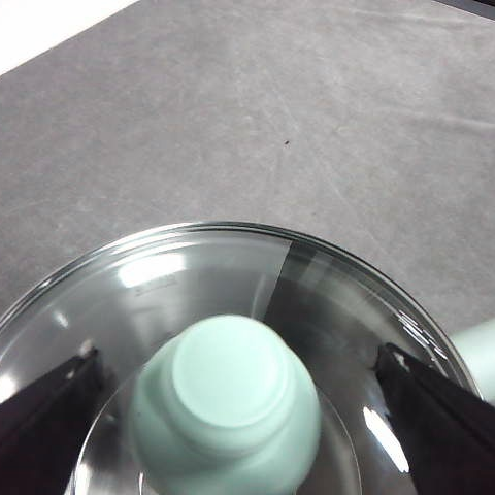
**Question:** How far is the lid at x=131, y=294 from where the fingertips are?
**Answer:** Estimated at 65 millimeters.

